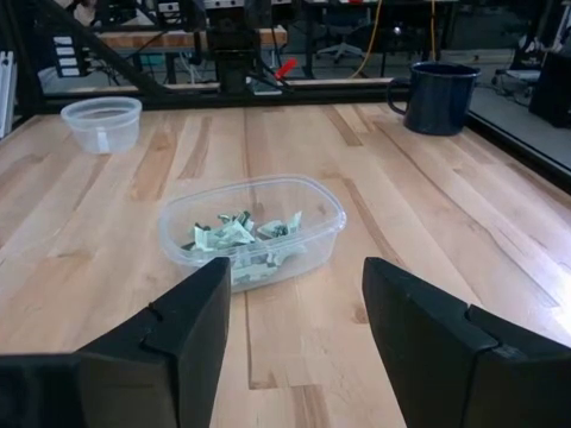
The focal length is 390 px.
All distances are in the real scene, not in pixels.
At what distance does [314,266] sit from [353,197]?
0.130m

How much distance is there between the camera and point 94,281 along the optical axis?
1.007 feet

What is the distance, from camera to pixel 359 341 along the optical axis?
26.3 centimetres

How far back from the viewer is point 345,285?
30.9 centimetres

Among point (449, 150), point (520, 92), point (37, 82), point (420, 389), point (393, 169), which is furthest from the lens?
point (520, 92)

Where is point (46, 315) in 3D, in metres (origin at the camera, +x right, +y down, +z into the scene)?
(-0.175, 0.075, 0.274)

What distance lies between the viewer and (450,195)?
43.0 centimetres

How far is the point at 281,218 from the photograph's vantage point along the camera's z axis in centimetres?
39.0

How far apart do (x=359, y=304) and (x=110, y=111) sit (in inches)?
18.38

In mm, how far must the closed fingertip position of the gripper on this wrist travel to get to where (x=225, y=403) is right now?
152

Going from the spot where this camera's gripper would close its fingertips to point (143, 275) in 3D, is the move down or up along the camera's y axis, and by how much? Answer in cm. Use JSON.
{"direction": "down", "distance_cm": 3.3}

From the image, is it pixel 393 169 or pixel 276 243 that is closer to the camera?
pixel 276 243

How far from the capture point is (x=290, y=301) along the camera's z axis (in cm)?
29.3

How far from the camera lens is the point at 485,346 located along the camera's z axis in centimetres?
6.2

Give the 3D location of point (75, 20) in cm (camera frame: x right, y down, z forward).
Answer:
(-34.7, -31.9, 61.6)

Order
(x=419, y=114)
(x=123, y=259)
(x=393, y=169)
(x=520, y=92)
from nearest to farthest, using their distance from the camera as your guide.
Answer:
(x=123, y=259)
(x=393, y=169)
(x=419, y=114)
(x=520, y=92)

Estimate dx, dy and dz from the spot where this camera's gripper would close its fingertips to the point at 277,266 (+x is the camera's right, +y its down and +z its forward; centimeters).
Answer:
(-1.3, 2.3, 19.4)

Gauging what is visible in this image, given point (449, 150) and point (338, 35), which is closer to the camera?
point (449, 150)

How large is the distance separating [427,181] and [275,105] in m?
0.343

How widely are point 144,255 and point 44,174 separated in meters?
0.233

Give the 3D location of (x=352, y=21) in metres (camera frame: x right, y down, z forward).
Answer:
(0.600, -1.723, 3.457)

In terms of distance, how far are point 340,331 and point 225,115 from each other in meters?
0.475

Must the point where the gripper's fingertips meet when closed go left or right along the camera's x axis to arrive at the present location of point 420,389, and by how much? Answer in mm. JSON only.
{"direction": "right", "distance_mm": 21}

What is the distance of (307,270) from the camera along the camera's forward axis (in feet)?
1.054

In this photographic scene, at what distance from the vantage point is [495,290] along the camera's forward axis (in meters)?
0.307

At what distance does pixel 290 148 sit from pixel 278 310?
0.306 meters

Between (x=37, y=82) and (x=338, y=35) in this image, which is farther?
(x=338, y=35)
